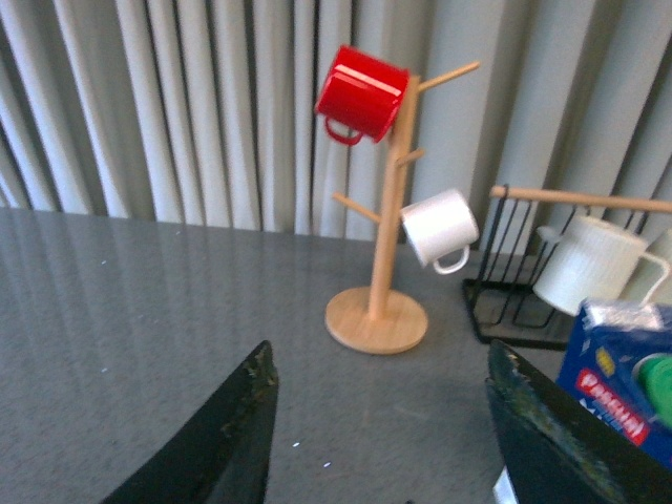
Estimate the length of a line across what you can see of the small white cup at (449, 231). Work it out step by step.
Real span ≈ 7.0 cm
Opposite edges: (412, 246), (475, 221)
Span in pixels = √((475 − 412)² + (246 − 221)²) = 68 px
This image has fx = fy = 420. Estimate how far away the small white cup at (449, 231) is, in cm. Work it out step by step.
Distance = focal length × real span / span in pixels = 420 × 7.0 / 68 = 43.2 cm
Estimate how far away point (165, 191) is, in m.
0.713
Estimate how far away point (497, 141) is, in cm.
64.0
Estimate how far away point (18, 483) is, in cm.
31.5
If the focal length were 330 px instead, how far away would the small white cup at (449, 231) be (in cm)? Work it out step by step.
Distance = focal length × real span / span in pixels = 330 × 7.0 / 68 = 34.0 cm
